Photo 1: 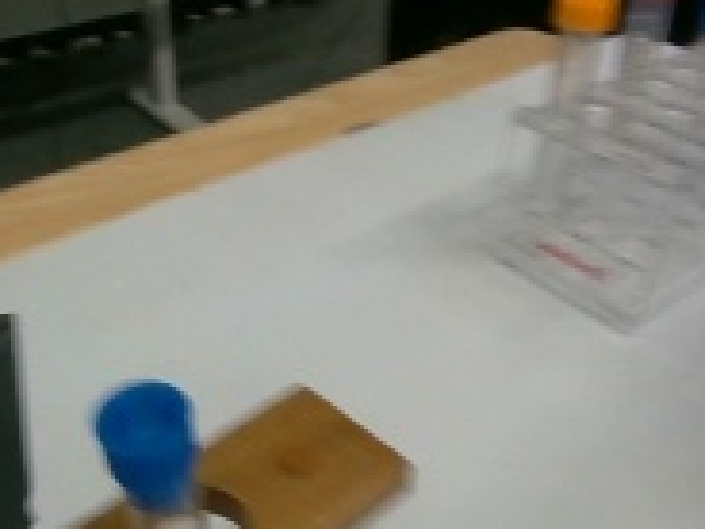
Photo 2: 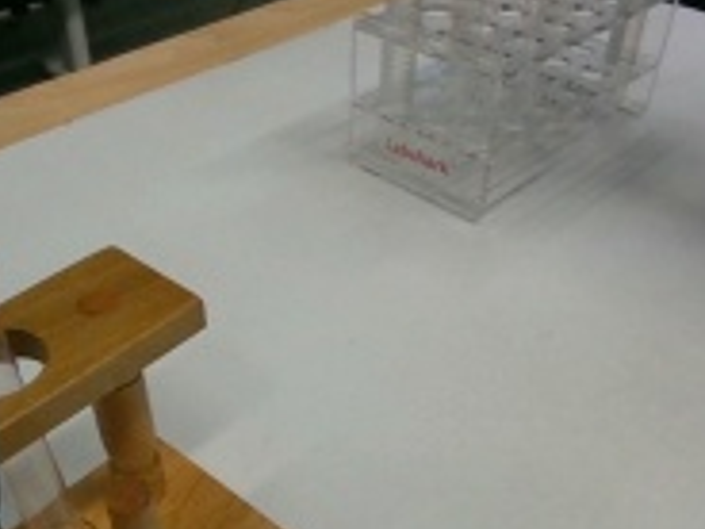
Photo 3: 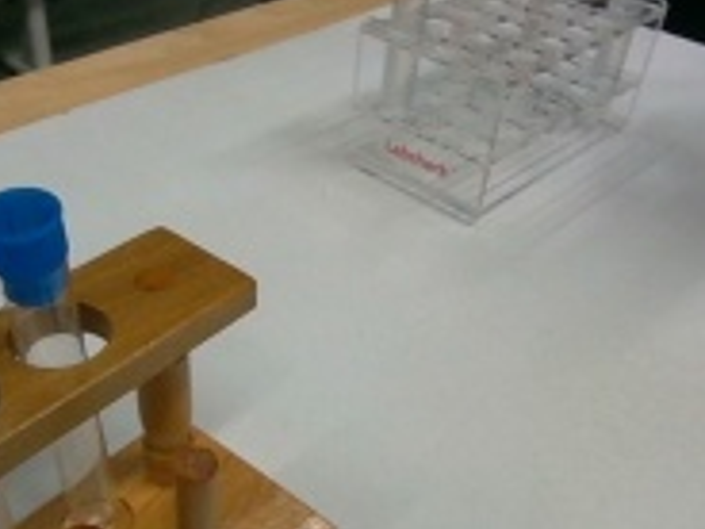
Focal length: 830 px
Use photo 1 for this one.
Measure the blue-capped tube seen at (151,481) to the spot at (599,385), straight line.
about 23.8 centimeters
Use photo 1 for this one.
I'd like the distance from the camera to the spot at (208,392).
about 31.4 centimeters
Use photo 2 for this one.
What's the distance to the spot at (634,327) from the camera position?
about 32.7 centimeters
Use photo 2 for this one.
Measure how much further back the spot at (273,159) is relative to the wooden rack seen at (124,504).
about 26.0 centimeters
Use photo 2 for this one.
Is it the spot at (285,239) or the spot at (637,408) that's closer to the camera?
the spot at (637,408)
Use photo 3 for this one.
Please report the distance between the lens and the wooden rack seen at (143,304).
about 19.2 centimeters
